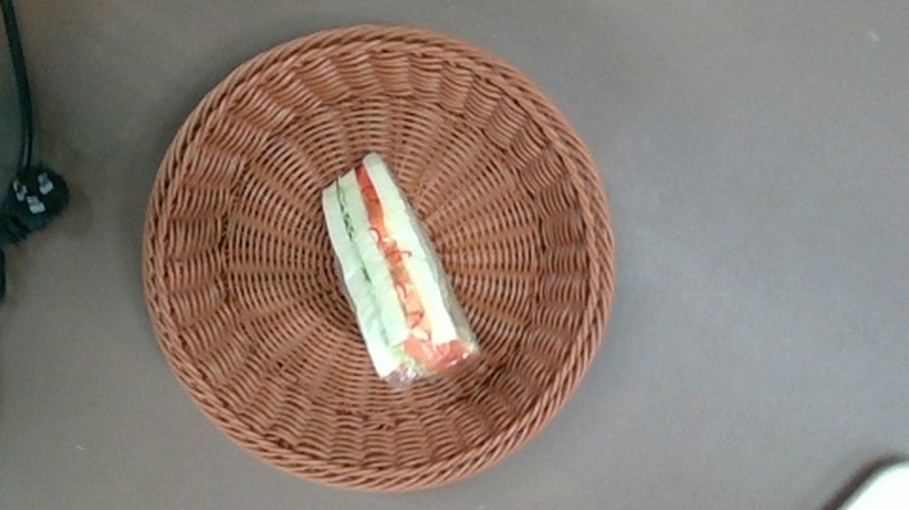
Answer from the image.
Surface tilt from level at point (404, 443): 57 degrees
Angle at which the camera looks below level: 83 degrees
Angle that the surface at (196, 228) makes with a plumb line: 31 degrees
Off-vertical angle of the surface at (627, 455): 90 degrees
